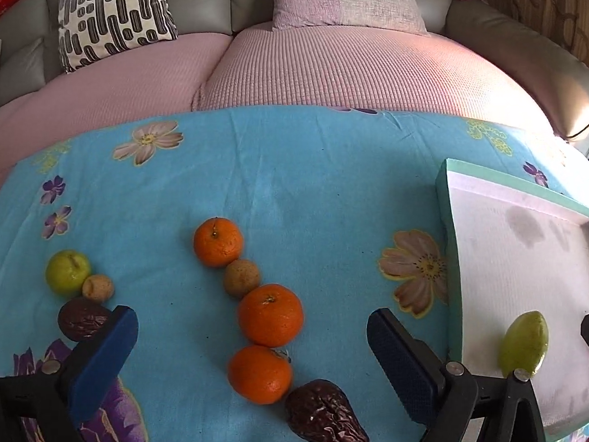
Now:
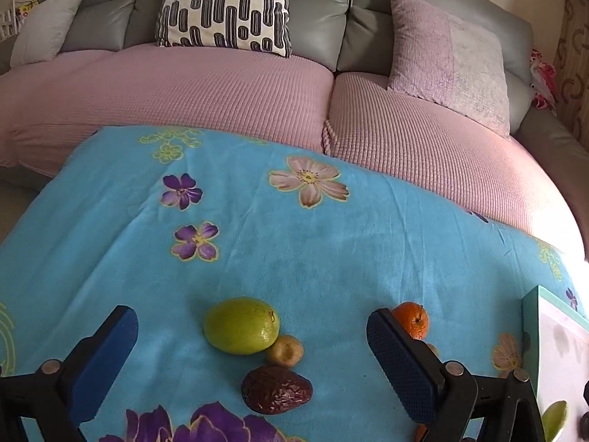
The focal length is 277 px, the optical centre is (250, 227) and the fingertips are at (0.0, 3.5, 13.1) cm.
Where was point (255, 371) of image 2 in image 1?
[64, 305]
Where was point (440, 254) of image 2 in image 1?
[285, 161]
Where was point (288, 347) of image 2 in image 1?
[91, 282]
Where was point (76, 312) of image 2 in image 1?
out of view
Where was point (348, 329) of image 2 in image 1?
[158, 260]
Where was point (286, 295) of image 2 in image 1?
[108, 243]
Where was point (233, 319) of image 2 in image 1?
[51, 268]
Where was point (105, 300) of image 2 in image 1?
[7, 286]
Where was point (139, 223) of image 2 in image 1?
[26, 224]
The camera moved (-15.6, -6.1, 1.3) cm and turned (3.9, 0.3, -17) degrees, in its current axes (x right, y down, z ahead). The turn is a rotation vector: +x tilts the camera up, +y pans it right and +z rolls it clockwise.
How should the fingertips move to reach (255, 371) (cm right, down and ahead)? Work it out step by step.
In image 1: (64, 305)
Lens distortion: too large to triangulate
Estimated depth ≈ 15.1 cm
Right of the camera ≈ 0.3 cm
Down from the camera ≈ 8.7 cm
Offset = (right, down, depth) - fingertips = (0.3, 8.7, 15.1) - (0.0, 3.5, 13.1) = (0.3, 5.2, 2.0) cm
Between the fingers? no
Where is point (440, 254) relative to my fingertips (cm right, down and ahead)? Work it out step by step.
In image 1: (285, 161)
Lens distortion: too large to triangulate
Estimated depth ≈ 24.3 cm
Right of the camera ≈ 20.2 cm
Down from the camera ≈ 2.9 cm
Offset = (right, down, depth) - fingertips = (20.2, 2.9, 24.3) - (0.0, 3.5, 13.1) = (20.2, -0.6, 11.2) cm
Between the fingers? no
